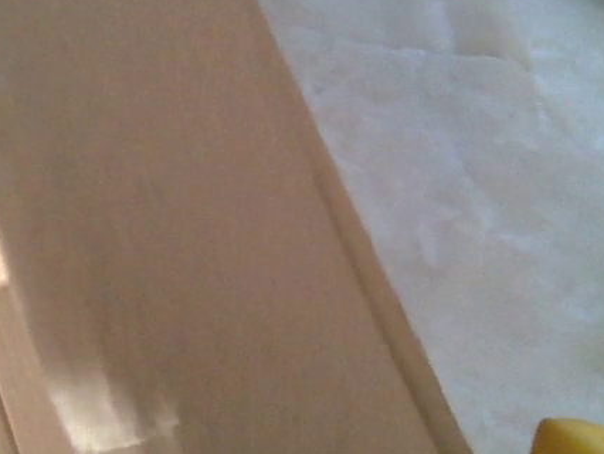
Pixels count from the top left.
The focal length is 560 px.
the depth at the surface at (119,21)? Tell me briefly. Relative to the camera, the surface at (119,21) sits at a depth of 0.081 meters.
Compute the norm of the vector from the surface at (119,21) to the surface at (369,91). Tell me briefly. The distance from the surface at (119,21) to the surface at (369,91) is 0.166 meters.
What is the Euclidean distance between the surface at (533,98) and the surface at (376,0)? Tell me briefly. Measured in 3D, the distance from the surface at (533,98) to the surface at (376,0) is 0.078 meters.
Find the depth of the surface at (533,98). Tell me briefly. The range from the camera to the surface at (533,98) is 0.239 meters.
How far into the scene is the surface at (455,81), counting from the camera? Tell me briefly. The surface at (455,81) sits 0.238 meters from the camera.
